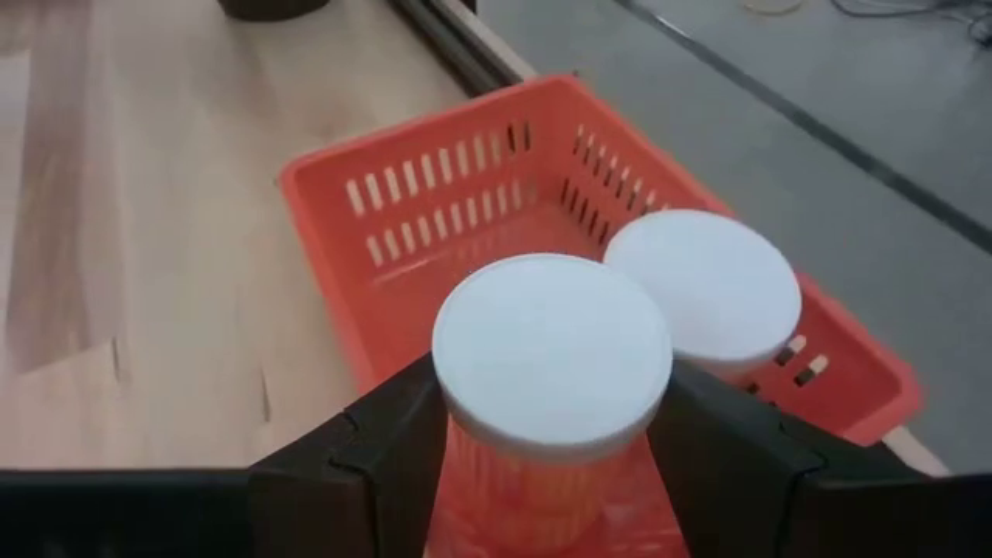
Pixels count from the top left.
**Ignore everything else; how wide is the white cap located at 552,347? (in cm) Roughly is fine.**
About 4 centimeters.

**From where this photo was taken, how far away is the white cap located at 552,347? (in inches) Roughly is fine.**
About 4 inches.

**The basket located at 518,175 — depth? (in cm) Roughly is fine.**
About 21 centimeters.

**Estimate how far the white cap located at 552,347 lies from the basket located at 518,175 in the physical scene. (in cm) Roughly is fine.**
About 13 centimeters.

